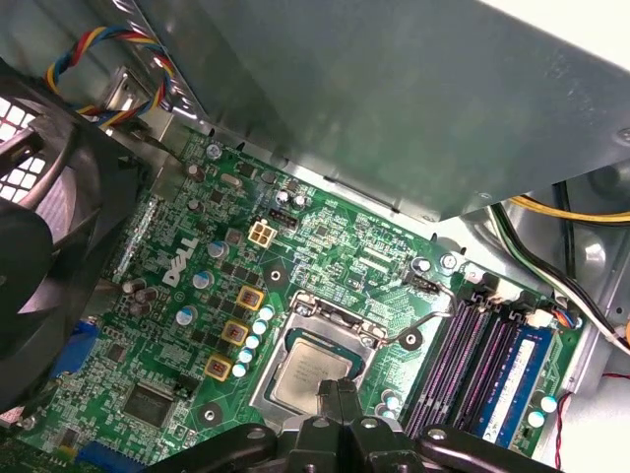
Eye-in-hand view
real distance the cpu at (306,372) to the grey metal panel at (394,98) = 5.4 inches
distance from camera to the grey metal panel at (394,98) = 4.0 inches
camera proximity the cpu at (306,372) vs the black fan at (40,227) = the black fan
